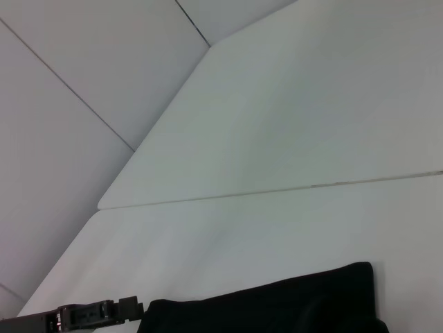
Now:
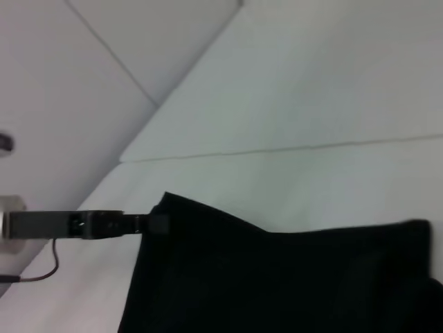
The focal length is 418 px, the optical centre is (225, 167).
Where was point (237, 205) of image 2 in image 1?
[215, 253]
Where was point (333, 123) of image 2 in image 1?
[299, 166]
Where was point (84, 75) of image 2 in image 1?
[57, 126]
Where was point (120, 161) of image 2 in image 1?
[98, 209]
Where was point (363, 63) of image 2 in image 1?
[322, 105]
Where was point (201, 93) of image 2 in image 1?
[174, 135]
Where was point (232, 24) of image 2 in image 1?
[200, 64]
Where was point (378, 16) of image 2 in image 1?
[334, 58]
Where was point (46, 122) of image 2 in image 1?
[21, 177]
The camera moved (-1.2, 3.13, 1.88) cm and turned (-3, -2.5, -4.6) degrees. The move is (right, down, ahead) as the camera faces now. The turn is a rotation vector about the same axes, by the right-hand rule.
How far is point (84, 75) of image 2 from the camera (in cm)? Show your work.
In image 1: (57, 126)
Lens distortion: small
Corrected for the turn = (57, 126) rotated by (3, 2.5, 4.6) degrees = (81, 92)
Parallax in y = 92 - 75 = 17 px
Pixels from centre = 92 - 167 = -75 px
Depth = (focal length · move down - pixels from centre · move ahead) / parallax = (418 · 3.13 - (-75) · 1.88) / 17 = (1308.34 - (-141)) / 17 = 1449.34 / 17 = 85.3 cm
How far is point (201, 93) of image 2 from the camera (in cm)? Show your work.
In image 1: (174, 135)
Lens distortion: small
Corrected for the turn = (174, 135) rotated by (3, 2.5, 4.6) degrees = (196, 110)
Parallax in y = 110 - 93 = 17 px
Pixels from centre = 110 - 167 = -57 px
Depth = (focal length · move down - pixels from centre · move ahead) / parallax = (418 · 3.13 - (-57) · 1.88) / 17 = (1308.34 - (-107.16)) / 17 = 1415.5 / 17 = 83.3 cm
